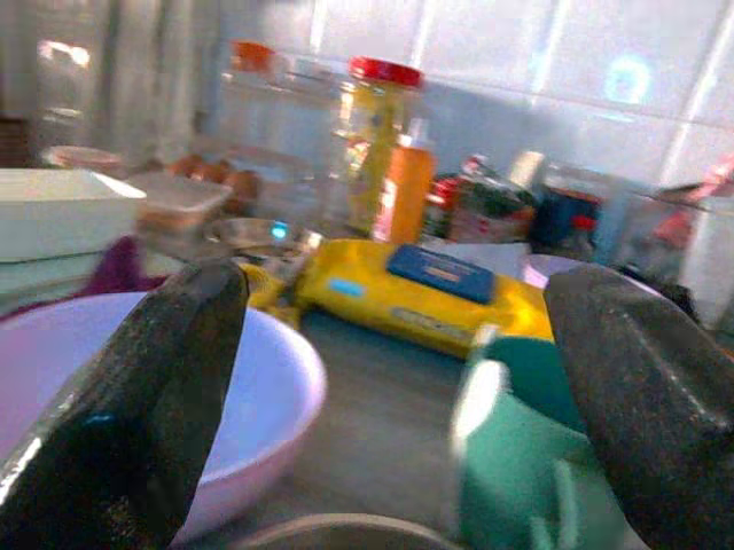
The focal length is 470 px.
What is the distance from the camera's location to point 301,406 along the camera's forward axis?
0.654 feet

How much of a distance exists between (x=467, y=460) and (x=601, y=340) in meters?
0.12

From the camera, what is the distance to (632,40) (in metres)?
0.56

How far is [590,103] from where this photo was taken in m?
0.59

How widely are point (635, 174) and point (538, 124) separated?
0.14 metres

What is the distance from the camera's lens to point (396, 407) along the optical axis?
29.5 centimetres

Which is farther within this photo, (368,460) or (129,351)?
(368,460)

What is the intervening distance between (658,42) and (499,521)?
1.985 ft

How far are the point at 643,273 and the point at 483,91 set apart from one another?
1.035 ft

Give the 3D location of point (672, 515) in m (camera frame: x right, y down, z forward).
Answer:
(0.042, 0.034, 0.064)

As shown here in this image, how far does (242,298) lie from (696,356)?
0.07 m

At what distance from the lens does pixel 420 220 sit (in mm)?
513

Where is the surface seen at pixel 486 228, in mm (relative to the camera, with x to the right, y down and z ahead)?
(134, -42, 520)

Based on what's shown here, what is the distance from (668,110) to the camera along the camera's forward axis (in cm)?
55.2

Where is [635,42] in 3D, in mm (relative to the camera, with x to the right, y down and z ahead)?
(326, -271, 563)

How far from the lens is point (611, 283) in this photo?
0.267 ft

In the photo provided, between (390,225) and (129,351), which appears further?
(390,225)

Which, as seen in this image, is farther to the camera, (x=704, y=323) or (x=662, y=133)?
(x=662, y=133)

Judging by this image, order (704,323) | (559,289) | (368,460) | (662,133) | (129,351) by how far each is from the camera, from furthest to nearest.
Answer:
(662,133), (704,323), (368,460), (559,289), (129,351)

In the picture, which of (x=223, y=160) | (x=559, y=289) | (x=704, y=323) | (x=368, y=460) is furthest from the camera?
(x=223, y=160)

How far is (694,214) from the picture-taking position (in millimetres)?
499

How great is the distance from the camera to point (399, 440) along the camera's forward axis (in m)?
0.27
